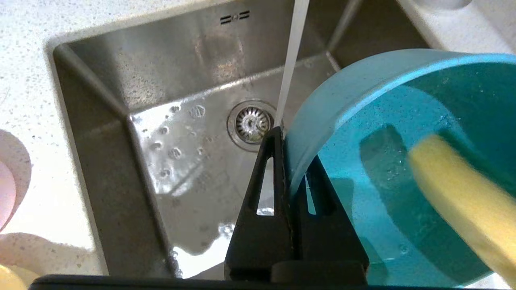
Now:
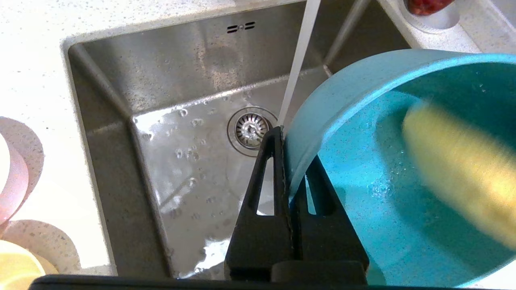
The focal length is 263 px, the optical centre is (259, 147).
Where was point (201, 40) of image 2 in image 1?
[193, 33]
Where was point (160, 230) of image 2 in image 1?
[162, 230]
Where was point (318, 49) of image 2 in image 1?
[320, 35]
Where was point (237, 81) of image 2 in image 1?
[235, 73]
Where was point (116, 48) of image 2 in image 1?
[104, 46]
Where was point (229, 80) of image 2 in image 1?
[228, 72]
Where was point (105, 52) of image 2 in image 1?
[93, 52]
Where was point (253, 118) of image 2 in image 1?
[253, 111]
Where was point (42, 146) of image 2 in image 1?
[29, 155]
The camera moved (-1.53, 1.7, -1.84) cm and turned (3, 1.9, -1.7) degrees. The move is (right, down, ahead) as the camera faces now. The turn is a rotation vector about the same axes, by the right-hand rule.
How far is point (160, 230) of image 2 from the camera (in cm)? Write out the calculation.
In image 1: (162, 230)
Lens distortion: small
Without the rotation = (162, 230) rotated by (-3, -1.9, 1.7) degrees = (147, 243)
Disparity in x = 147 − 160 = -13 px
Pixels from centre = 147 − 259 = -112 px
Depth = (focal length × move right − pixels from centre × move ahead) / disparity = (263 × (-1.53) − (-112) × (-1.84)) / (-13) = (-402.39 − 206.08) / (-13) = -608.47 / (-13) = 46.8 cm
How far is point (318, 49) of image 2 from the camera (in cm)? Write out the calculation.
In image 1: (320, 35)
Lens distortion: small
Without the rotation = (320, 35) rotated by (-3, -1.9, 1.7) degrees = (313, 53)
Disparity in x = 313 − 318 = -5 px, too small to triangulate
Depth by eye ≈ 56.4 cm
